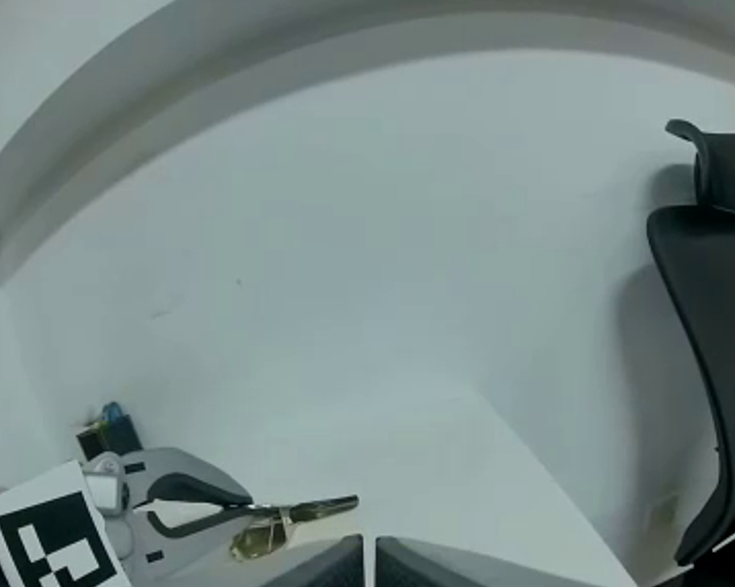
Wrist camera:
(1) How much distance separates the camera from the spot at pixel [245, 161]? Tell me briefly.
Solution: 0.553 meters or so.
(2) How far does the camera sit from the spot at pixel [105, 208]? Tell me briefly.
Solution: 0.579 meters.
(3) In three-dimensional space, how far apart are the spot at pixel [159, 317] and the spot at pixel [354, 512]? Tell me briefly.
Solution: Close to 0.534 meters.
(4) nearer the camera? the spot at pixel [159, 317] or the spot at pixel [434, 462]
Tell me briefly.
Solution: The spot at pixel [434, 462] is closer.
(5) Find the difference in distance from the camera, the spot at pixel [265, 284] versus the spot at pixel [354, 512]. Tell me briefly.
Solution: It's 0.286 meters deeper.
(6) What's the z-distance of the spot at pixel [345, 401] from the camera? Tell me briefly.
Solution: Somewhere near 0.519 meters.
